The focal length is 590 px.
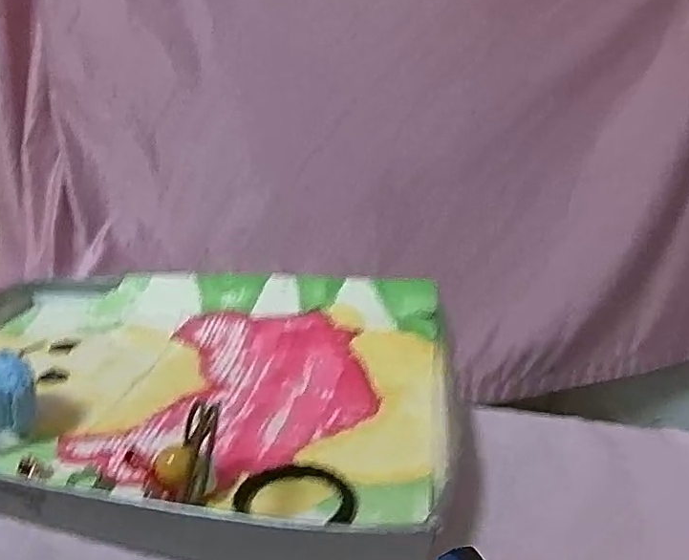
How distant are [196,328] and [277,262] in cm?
65.6

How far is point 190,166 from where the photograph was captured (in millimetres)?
1038

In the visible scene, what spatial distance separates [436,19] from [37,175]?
79.4 cm

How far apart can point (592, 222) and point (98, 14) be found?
0.962 m

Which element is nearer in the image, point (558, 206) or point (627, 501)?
point (627, 501)

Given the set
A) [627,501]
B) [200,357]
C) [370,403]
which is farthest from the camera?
[200,357]

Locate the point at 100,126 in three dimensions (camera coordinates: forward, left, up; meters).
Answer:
(1.014, 0.436, 0.303)

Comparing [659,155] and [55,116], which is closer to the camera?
[659,155]

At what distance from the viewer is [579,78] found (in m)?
0.938

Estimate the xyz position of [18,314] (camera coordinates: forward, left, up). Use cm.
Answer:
(43.7, 27.0, -2.3)

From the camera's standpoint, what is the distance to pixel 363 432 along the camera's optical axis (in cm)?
30.3

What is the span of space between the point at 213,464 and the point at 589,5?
100.8 cm

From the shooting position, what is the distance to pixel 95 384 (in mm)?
342

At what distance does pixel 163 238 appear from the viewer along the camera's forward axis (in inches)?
40.56

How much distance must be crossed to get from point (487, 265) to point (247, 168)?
45.7 cm

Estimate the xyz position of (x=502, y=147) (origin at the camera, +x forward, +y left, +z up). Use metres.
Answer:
(0.989, -0.282, 0.234)

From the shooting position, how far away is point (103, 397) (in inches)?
12.88

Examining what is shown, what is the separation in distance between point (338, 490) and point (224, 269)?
84.7cm

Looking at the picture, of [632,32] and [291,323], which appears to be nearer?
[291,323]

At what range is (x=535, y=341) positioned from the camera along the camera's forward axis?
101.8cm

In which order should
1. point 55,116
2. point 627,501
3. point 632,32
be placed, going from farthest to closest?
1. point 55,116
2. point 632,32
3. point 627,501

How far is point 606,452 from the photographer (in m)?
0.296

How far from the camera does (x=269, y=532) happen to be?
0.188 metres
